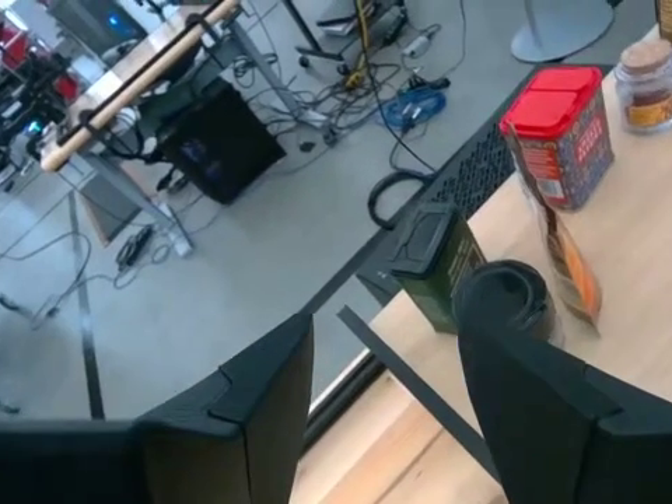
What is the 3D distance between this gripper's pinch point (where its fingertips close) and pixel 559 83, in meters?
0.278

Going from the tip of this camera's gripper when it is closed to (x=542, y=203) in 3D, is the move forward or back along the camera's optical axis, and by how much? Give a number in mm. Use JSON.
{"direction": "forward", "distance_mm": 105}

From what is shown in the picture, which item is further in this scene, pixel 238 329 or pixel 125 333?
pixel 125 333

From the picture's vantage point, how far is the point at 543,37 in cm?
191.6

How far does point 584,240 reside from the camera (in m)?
0.318

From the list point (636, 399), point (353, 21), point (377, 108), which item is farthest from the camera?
point (353, 21)

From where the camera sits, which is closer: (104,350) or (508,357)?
(508,357)

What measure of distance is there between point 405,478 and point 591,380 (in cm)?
41.2

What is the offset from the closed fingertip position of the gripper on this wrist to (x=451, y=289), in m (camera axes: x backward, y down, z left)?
(-0.180, 0.004, -0.061)

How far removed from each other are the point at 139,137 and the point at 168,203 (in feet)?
2.670

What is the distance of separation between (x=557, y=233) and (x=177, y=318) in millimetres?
2148

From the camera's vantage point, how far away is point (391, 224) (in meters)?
1.734

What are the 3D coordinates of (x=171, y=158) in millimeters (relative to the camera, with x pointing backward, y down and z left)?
(-2347, -477, 841)

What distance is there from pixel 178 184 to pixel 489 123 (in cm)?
261.8

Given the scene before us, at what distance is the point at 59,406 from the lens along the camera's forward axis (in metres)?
2.243

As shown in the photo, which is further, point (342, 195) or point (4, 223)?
point (4, 223)

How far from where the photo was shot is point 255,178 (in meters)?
2.547

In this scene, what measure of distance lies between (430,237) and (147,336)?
86.15 inches

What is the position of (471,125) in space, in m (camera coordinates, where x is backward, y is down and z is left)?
(-1.839, -0.518, -0.553)

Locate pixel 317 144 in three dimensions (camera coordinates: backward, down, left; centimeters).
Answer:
(-243.2, -57.2, 9.9)

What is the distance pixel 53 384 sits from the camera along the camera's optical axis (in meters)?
2.400

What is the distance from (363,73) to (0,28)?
301.0cm

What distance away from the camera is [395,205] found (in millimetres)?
1801

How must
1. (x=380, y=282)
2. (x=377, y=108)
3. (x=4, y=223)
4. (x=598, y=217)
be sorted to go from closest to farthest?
(x=598, y=217)
(x=380, y=282)
(x=377, y=108)
(x=4, y=223)

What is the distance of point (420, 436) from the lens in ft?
1.469

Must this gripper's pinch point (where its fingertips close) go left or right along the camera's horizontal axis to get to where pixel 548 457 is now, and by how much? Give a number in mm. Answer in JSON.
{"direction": "right", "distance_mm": 19}

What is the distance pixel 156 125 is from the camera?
2.338 meters
